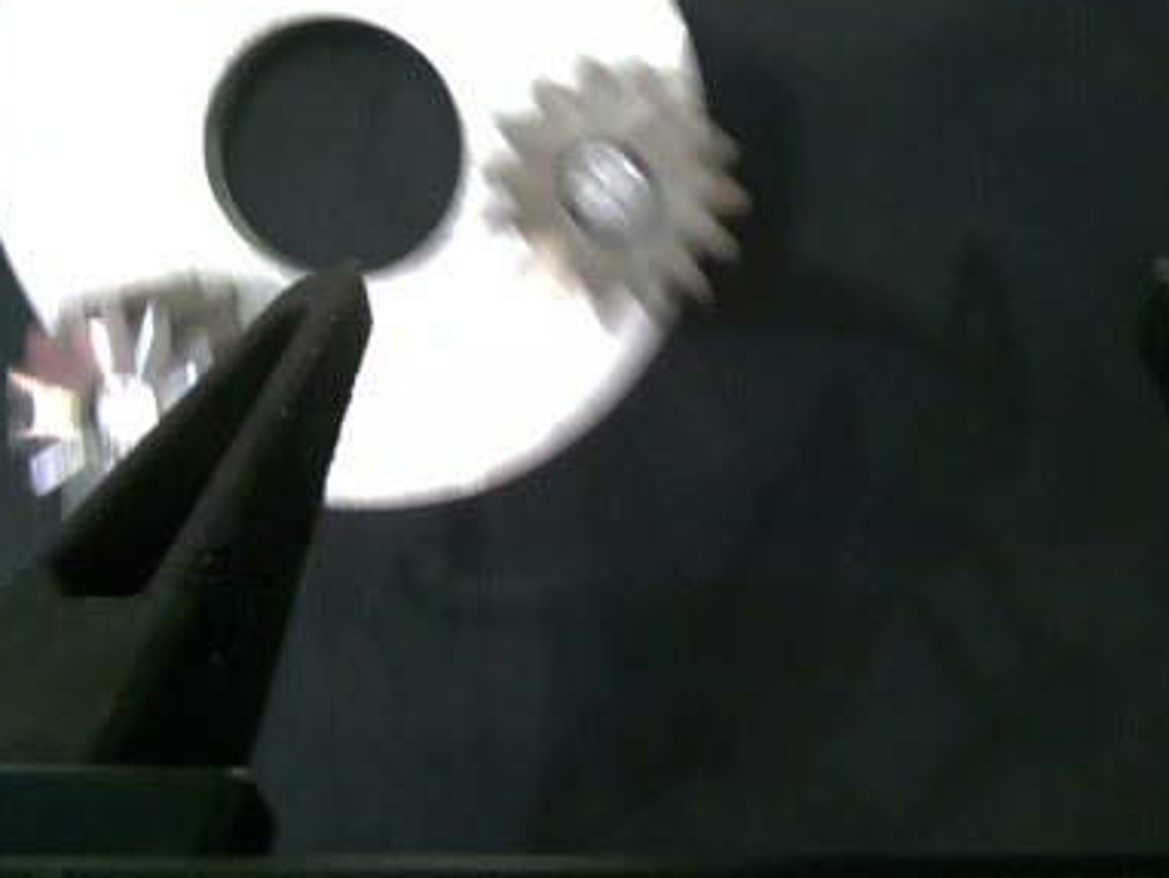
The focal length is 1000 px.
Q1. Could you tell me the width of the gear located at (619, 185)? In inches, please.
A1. Looks like 1.5 inches.

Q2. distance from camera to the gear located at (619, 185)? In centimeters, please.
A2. Depth: 16.3 centimeters.

